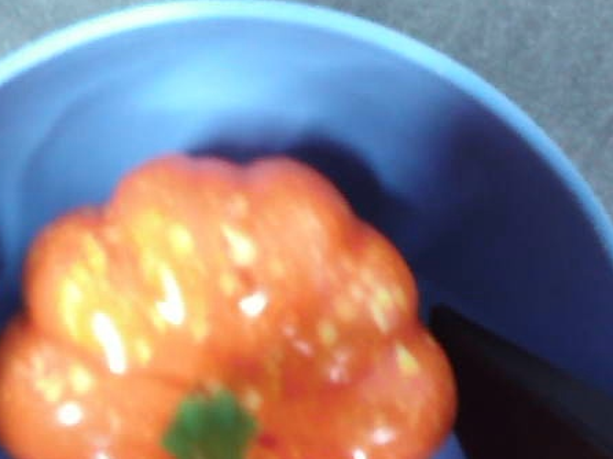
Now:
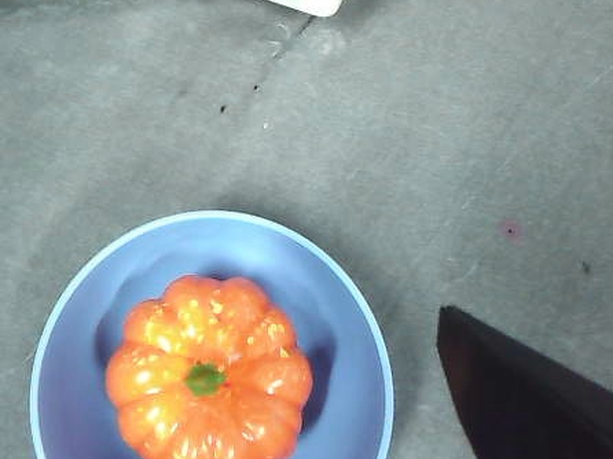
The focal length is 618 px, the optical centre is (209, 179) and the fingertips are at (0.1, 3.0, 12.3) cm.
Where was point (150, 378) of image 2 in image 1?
[80, 427]
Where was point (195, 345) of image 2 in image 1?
[189, 347]
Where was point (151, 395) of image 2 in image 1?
out of view
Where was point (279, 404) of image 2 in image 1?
out of view
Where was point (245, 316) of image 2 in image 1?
[312, 272]
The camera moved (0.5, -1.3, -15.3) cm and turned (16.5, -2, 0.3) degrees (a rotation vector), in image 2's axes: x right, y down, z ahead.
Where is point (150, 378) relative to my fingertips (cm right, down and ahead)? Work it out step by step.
Match in image 1: (80, 427)
Lens distortion: small
Corrected for the turn = (80, 427) rotated by (-16.5, 2, -0.3) degrees = (83, 666)
Parallax in y = 666 − 378 = 288 px
Pixels from centre = 666 − 179 = 487 px
Depth = (focal length × move down − pixels from centre × move ahead) ÷ parallax = (618 × (-1.3) − 487 × (-15.3)) ÷ 288 = (-803.4 − (-7451.1)) ÷ 288 = 6647.7 ÷ 288 = 23.1 cm
Right of the camera = (x − centre x) × depth ÷ focal length = (150 − 209) × 23.1 ÷ 618 = -2.2 cm
Down from the camera = (y − centre y) × depth ÷ focal length = (378 − 179) × 23.1 ÷ 618 = 7.4 cm
Offset = (right, down, depth) − fingertips = (-2.2, 7.4, 23.1) − (0.1, 3.0, 12.3) = (-2.3, 4.4, 10.8) cm
Between the fingers? no
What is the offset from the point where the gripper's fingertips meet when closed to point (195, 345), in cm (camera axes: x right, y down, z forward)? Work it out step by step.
Match in image 1: (189, 347)
Lens distortion: small
Corrected for the turn = (189, 347) rotated by (-16.5, 2, -0.3) degrees = (211, 561)
Parallax in y = 561 − 345 = 216 px
Pixels from centre = 561 − 179 = 382 px
Depth = (focal length × move down − pixels from centre × move ahead) ÷ parallax = (618 × (-1.3) − 382 × (-15.3)) ÷ 216 = (-803.4 − (-5844.6)) ÷ 216 = 5041.2 ÷ 216 = 23.3 cm
Right of the camera = (x − centre x) × depth ÷ focal length = (195 − 209) × 23.3 ÷ 618 = -0.5 cm
Down from the camera = (y − centre y) × depth ÷ focal length = (345 − 179) × 23.3 ÷ 618 = 6.3 cm
Offset = (right, down, depth) − fingertips = (-0.5, 6.3, 23.3) − (0.1, 3.0, 12.3) = (-0.6, 3.3, 11.0) cm
Between the fingers? no
